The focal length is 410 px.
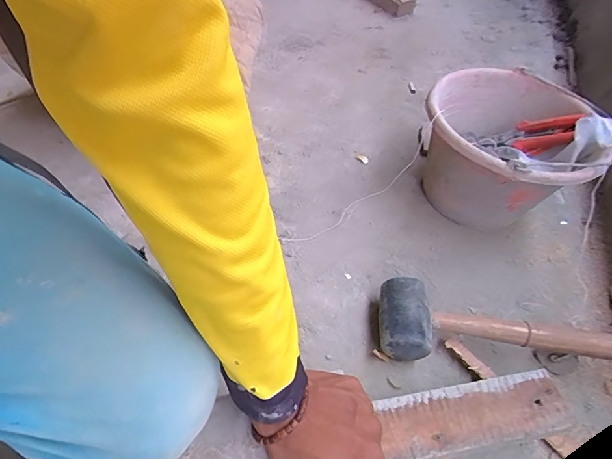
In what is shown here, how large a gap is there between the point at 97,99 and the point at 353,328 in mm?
432

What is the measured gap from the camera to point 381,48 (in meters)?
1.027

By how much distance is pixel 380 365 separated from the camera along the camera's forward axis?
0.504 m

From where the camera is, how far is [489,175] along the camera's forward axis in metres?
0.558

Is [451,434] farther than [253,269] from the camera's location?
Yes

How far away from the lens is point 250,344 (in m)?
0.262

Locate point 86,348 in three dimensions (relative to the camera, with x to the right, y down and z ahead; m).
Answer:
(-0.130, 0.071, 0.233)

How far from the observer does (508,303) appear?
599mm

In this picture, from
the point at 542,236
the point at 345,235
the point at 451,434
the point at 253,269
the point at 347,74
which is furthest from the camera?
the point at 347,74

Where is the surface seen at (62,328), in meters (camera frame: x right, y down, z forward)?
(-0.144, 0.059, 0.231)

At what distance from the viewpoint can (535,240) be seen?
0.696 m

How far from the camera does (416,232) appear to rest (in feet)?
2.142

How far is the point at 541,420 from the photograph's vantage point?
426 millimetres

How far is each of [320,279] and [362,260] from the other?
7.7 cm

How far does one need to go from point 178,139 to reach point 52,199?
0.157m

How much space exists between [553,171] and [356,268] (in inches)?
10.96

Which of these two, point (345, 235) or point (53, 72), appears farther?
point (345, 235)

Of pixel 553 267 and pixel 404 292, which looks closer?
pixel 404 292

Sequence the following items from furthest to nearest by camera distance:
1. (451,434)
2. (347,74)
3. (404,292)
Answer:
(347,74) → (404,292) → (451,434)

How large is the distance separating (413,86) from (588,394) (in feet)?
2.139

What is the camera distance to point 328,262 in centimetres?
58.3

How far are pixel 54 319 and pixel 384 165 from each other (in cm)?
60.4

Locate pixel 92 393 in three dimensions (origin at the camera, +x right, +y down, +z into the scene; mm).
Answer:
(-125, 96, 229)
